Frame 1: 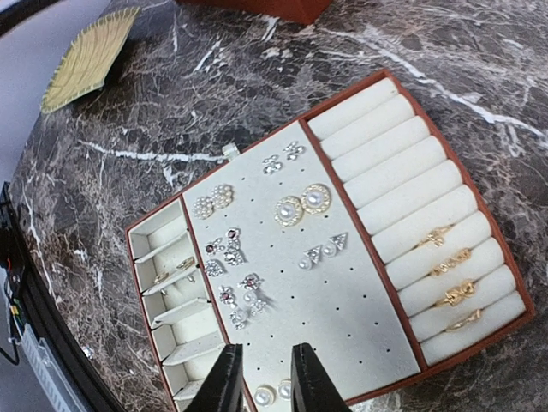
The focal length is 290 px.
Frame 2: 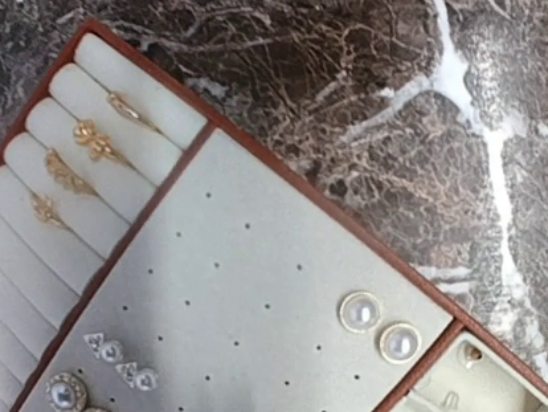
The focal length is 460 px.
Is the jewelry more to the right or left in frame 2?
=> Left.
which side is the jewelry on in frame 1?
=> Right.
